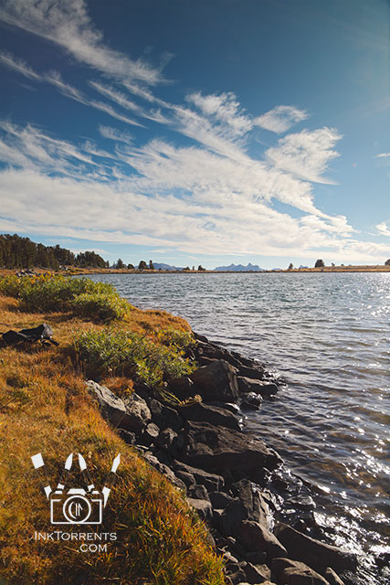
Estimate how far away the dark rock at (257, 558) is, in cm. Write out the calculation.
Endpoints: (245, 558), (267, 558)
Physical size ≈ 39.2 cm
Apparent size = 267 - 245 = 22 px
Focal length ≈ 280 px
Distance = focal length * physical size / apparent size = 280 * 39.2 / 22 = 498.9 cm
